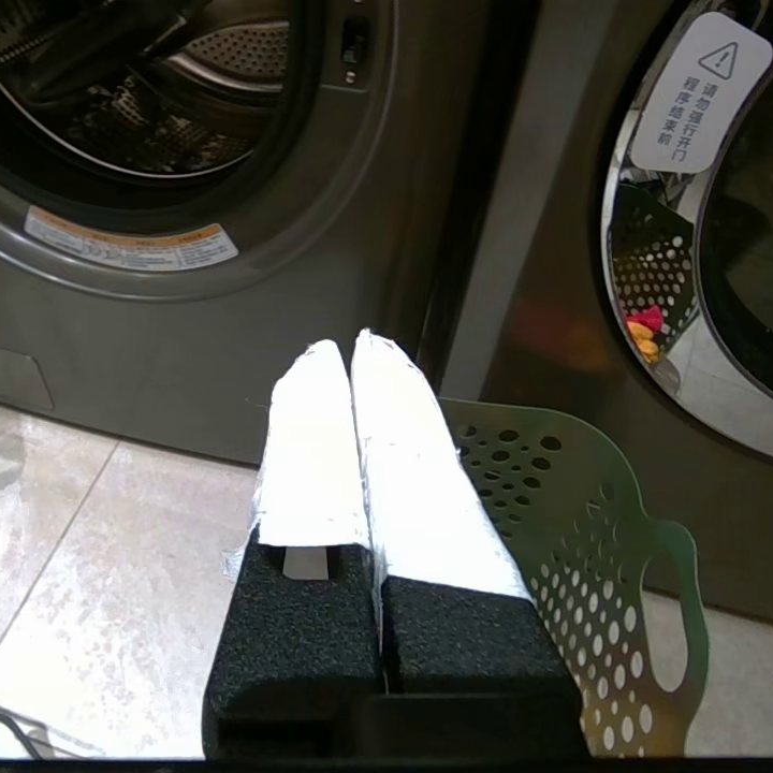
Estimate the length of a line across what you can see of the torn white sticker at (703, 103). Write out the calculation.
Real span: about 5.4 cm
Opposite edges: (659, 78), (732, 120)
Span in pixels = sqrt((732 - 659)^2 + (120 - 78)^2) = 84 px
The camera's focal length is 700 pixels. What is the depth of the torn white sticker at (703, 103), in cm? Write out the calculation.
Depth = focal length * real span / span in pixels = 700 * 5.4 / 84 = 45.0 cm
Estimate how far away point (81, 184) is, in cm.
77.3
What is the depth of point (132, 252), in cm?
75.3
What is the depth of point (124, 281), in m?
0.763
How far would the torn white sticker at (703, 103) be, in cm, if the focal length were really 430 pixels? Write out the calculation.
Depth = focal length * real span / span in pixels = 430 * 5.4 / 84 = 27.6 cm
